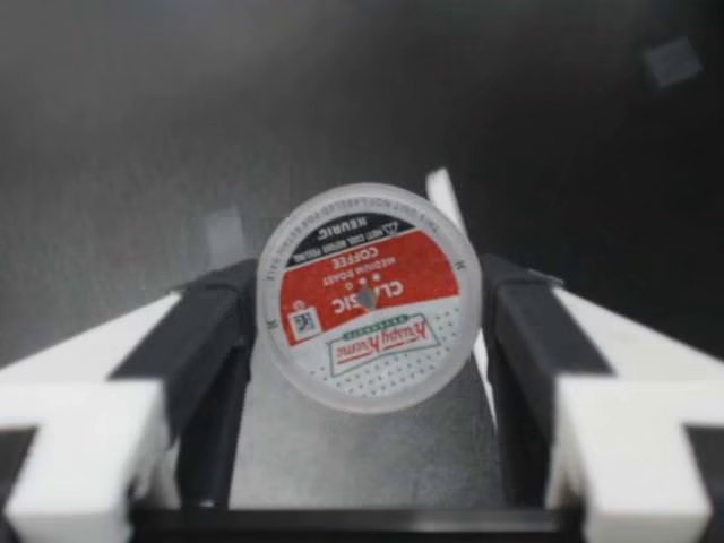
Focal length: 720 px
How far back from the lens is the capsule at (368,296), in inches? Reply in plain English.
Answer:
Seen from the camera, the capsule at (368,296) lies at a depth of 4.7 in.
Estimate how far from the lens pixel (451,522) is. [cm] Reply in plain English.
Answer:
From where the picture was taken, pixel (451,522) is about 6.3 cm away.
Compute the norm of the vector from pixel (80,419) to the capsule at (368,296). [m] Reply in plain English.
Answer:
The distance separating pixel (80,419) and the capsule at (368,296) is roughly 0.061 m.
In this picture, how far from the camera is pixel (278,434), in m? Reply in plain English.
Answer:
The estimated depth of pixel (278,434) from the camera is 0.308 m.
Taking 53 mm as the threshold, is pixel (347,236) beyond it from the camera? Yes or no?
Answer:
yes
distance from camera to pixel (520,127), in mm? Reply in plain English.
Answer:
Measured from the camera, pixel (520,127) is 311 mm away.
